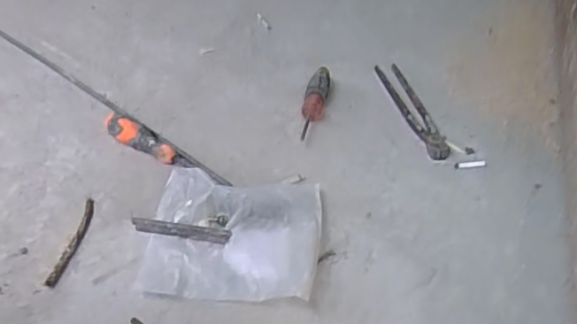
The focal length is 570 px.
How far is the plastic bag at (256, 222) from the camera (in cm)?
66.3
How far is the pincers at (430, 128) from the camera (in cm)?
85.8
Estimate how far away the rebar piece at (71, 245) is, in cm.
66.1
